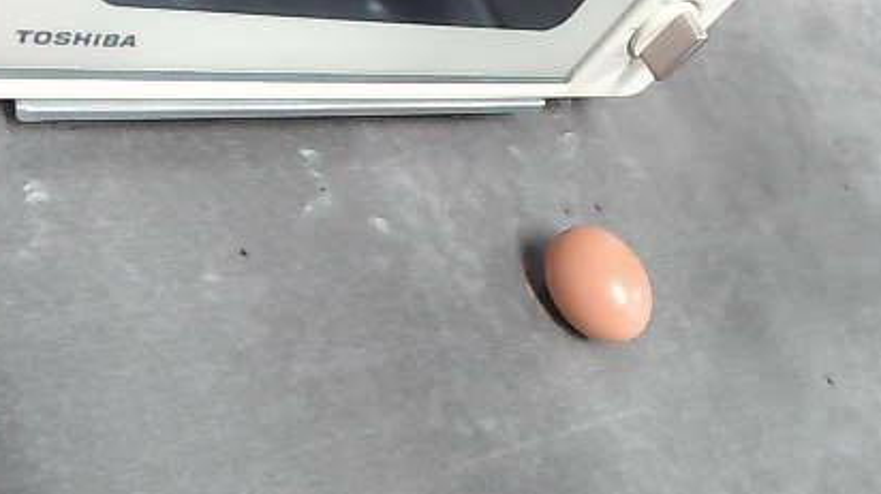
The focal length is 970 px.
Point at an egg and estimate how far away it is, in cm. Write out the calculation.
Position in the image: (597, 279)
Edges: (555, 239), (645, 328)
Size in pixels = √((645 - 555)² + (328 - 239)²) = 127 px
Actual size ≈ 6.0 cm
Distance from the camera = focal length × actual size / size in pixels = 970 × 6.0 / 127 = 45.8 cm
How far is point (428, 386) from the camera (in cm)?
40.6
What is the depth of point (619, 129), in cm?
56.9
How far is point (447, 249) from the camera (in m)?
0.451
